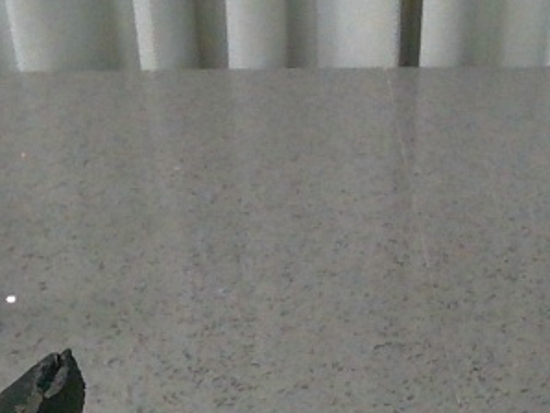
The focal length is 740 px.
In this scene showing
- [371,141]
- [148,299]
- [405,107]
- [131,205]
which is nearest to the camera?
[148,299]

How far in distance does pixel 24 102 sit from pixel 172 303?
1.022 feet

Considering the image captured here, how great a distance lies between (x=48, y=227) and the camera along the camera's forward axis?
440mm

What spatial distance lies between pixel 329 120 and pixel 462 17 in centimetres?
18.9

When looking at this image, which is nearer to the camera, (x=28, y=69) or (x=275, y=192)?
(x=275, y=192)

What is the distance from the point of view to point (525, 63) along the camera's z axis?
68.9cm

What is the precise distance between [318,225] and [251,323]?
0.311ft

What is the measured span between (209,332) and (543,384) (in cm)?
15.3

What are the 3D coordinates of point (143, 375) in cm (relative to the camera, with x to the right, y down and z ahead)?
(-5.9, 7.5, 32.9)

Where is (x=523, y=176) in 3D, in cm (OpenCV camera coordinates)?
(16.3, -2.0, 47.9)

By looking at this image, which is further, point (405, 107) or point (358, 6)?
point (358, 6)

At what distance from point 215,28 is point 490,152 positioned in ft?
1.027

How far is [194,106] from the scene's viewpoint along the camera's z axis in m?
0.596

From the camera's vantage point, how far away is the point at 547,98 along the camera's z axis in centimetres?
58.9

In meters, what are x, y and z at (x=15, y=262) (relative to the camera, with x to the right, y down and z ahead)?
(-0.143, 0.031, 0.410)

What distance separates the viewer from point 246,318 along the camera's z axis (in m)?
0.361

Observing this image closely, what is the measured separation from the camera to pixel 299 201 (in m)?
0.456

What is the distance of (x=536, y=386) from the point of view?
12.40 inches

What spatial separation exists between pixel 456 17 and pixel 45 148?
1.224 ft

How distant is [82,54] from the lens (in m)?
0.720

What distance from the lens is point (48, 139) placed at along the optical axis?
549 millimetres

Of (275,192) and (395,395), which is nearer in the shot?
(395,395)

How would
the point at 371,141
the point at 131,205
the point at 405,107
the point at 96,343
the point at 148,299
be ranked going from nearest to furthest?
the point at 96,343
the point at 148,299
the point at 131,205
the point at 371,141
the point at 405,107
